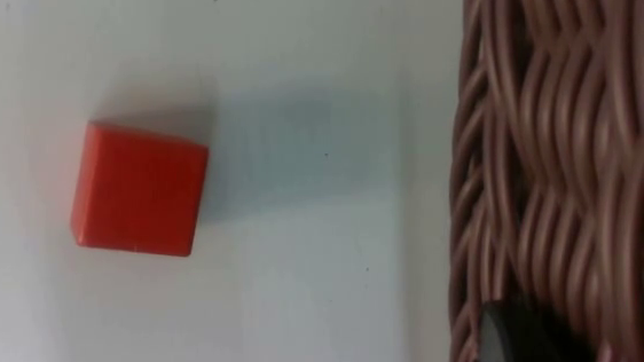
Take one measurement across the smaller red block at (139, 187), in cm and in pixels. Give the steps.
Real size ≈ 3.2 cm
Opposite edges: (128, 250), (149, 132)
Apparent size = sqrt((149 - 128)^2 + (250 - 132)^2) = 120 px
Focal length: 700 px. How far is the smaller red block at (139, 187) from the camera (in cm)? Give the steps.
Depth = focal length * real size / apparent size = 700 * 3.2 / 120 = 18.7 cm
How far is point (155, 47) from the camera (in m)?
0.200
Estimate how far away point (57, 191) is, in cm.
19.5
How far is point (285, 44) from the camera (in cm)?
21.5
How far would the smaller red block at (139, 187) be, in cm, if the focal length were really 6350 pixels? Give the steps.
Depth = focal length * real size / apparent size = 6350 * 3.2 / 120 = 169.3 cm
